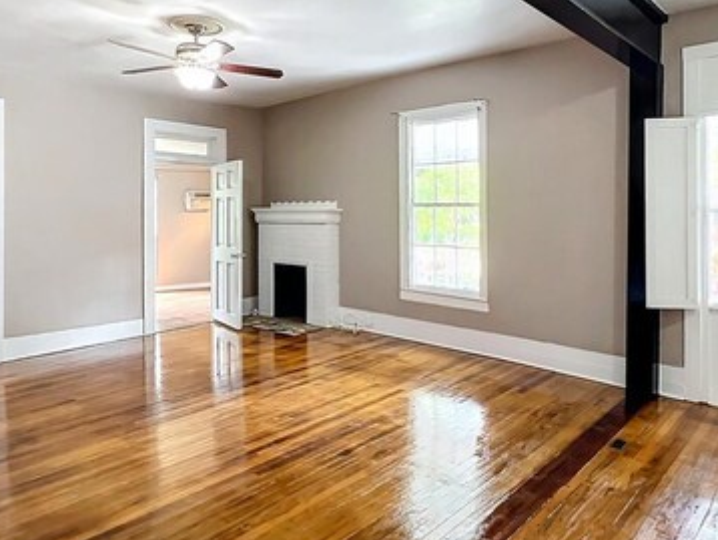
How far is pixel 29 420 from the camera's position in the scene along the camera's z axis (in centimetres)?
385

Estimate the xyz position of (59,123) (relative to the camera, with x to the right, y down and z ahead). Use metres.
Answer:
(-2.98, -1.48, 5.44)

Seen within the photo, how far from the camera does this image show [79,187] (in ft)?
18.6

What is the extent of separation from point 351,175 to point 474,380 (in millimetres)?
2759

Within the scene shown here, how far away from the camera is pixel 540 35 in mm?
4143

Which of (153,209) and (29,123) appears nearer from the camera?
(29,123)

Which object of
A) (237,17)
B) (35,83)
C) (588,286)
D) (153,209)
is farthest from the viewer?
(153,209)

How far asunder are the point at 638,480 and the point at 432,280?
295 cm

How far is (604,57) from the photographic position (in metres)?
4.17

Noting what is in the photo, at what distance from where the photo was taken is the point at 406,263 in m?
5.75

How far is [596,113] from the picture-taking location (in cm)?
423

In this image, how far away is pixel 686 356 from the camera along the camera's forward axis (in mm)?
3977

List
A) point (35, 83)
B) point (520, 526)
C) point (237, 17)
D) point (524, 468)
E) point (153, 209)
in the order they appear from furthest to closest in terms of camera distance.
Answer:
point (153, 209)
point (35, 83)
point (237, 17)
point (524, 468)
point (520, 526)

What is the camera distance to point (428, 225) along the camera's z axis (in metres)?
5.59

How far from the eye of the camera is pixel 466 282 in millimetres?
5330

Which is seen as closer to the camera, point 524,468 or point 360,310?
point 524,468

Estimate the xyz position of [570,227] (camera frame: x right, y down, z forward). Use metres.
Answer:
(1.74, -0.37, 4.50)

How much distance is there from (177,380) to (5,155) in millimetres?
2705

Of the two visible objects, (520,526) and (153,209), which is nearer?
(520,526)

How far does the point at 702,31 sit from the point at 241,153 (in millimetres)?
5195

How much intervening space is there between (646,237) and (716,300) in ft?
2.04

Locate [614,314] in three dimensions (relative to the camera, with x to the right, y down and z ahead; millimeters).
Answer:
(1985, 315, 4327)

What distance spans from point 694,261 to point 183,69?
3.81 m
